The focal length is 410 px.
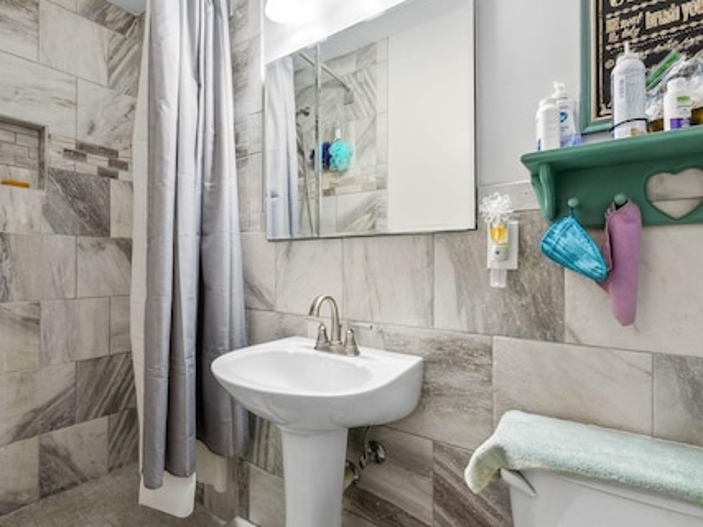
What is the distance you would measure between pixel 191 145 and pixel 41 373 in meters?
1.22

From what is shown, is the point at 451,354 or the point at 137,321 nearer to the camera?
the point at 451,354

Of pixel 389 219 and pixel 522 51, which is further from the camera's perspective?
pixel 389 219

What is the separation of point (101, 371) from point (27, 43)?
1.49 meters

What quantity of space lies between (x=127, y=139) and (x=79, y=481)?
5.50 ft

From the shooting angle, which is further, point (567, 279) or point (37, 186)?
point (37, 186)

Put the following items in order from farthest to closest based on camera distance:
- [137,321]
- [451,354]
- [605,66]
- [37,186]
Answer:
[37,186]
[137,321]
[451,354]
[605,66]

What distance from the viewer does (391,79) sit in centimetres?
129

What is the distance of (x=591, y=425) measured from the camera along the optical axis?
0.96 meters

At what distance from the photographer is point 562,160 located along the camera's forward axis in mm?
908

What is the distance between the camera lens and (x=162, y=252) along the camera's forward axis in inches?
52.2

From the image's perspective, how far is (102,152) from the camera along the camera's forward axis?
1.93 m

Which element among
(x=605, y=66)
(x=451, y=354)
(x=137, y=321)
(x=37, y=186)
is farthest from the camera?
(x=37, y=186)

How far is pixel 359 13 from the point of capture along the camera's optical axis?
136 cm

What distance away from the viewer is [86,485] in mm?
1801

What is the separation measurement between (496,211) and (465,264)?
165 mm

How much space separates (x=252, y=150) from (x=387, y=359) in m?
0.99

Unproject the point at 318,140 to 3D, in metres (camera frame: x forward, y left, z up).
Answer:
(1.46, 0.13, 0.43)

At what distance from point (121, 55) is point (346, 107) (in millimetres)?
1408

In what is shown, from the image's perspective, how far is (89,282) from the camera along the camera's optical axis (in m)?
1.86

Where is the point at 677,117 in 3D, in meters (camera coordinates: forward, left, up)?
(0.83, -0.60, 0.27)

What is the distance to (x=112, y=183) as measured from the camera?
196 cm

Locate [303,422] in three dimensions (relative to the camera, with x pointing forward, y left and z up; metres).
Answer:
(0.99, 0.12, -0.38)
